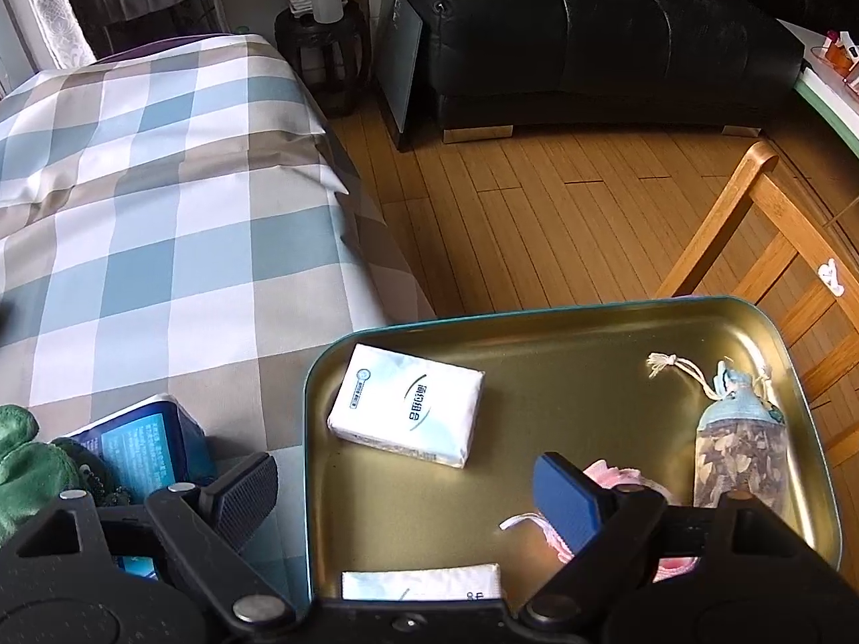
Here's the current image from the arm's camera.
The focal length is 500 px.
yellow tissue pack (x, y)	no yellow tissue pack in this image
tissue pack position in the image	x=407, y=405
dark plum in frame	0
